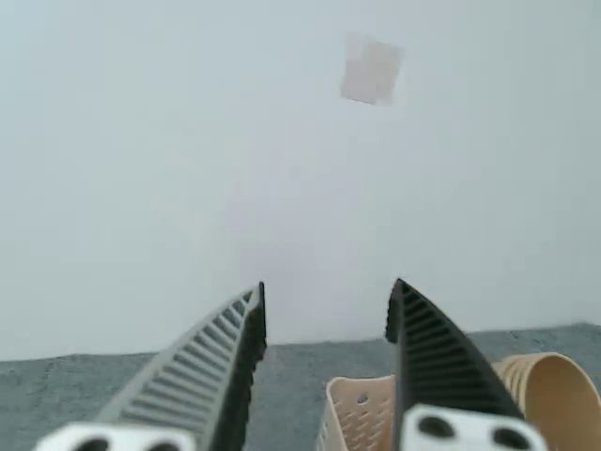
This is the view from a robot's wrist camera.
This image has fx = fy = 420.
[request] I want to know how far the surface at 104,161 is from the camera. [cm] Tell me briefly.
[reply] The surface at 104,161 has a depth from the camera of 41.0 cm.
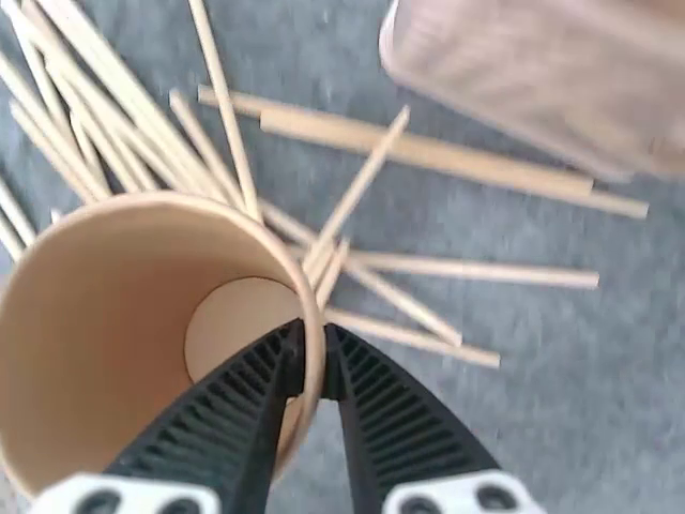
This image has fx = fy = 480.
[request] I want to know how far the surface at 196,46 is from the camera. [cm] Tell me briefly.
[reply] The surface at 196,46 has a depth from the camera of 22.7 cm.
